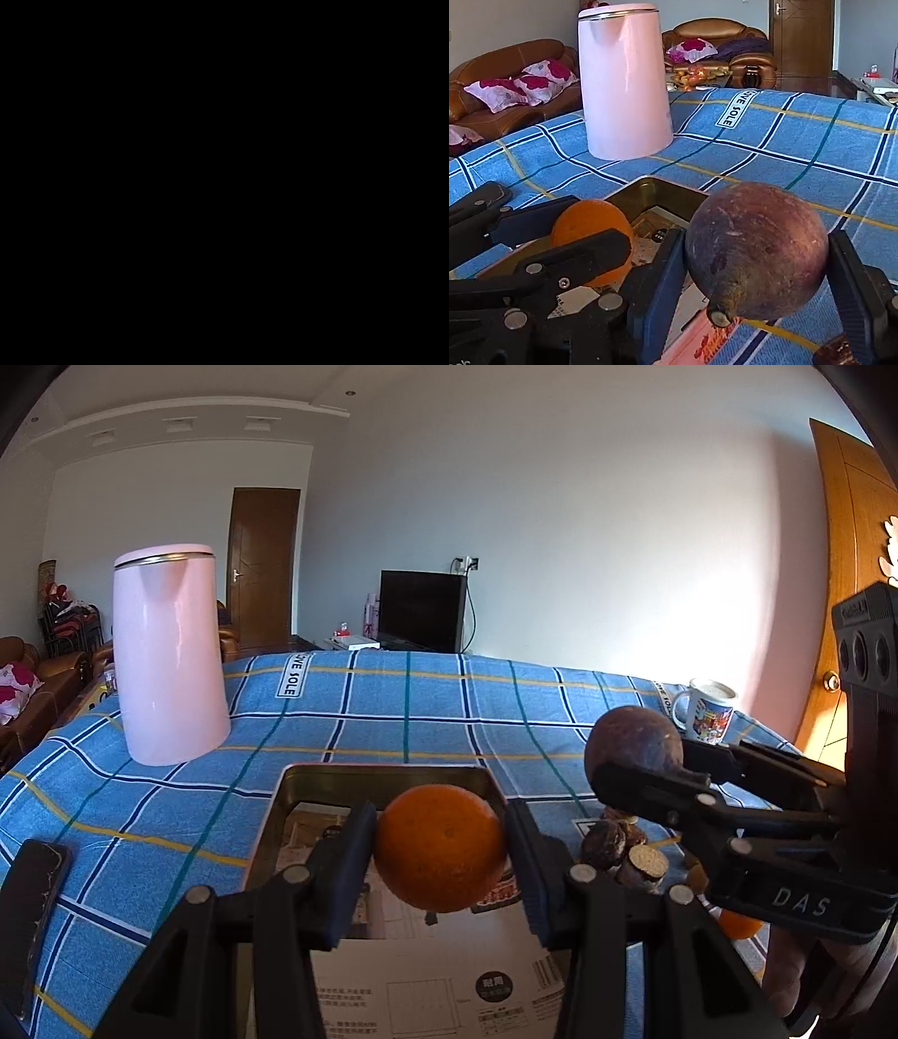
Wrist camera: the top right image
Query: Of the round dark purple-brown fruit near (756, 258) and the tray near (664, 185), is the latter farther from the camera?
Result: yes
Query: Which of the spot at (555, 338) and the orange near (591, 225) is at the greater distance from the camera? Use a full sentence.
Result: Of the spot at (555, 338) and the orange near (591, 225), the one with the larger depth is the orange near (591, 225).
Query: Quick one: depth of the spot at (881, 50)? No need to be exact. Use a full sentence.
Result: Along the camera's viewing axis, the spot at (881, 50) is 94 inches out.
